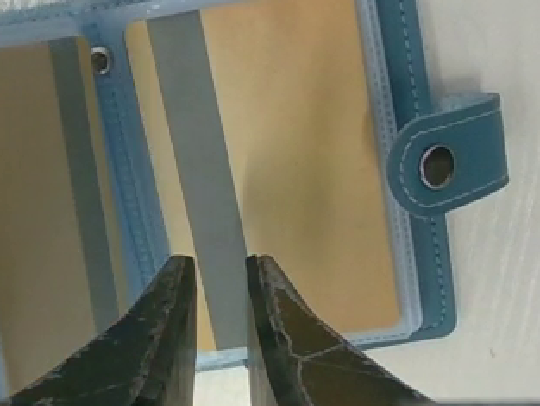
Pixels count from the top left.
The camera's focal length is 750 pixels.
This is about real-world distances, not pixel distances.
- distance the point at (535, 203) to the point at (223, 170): 8.1 cm.
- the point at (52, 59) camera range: 16.4 cm.
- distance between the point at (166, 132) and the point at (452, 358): 9.8 cm.
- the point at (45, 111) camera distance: 16.4 cm.
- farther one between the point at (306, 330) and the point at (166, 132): The point at (166, 132).
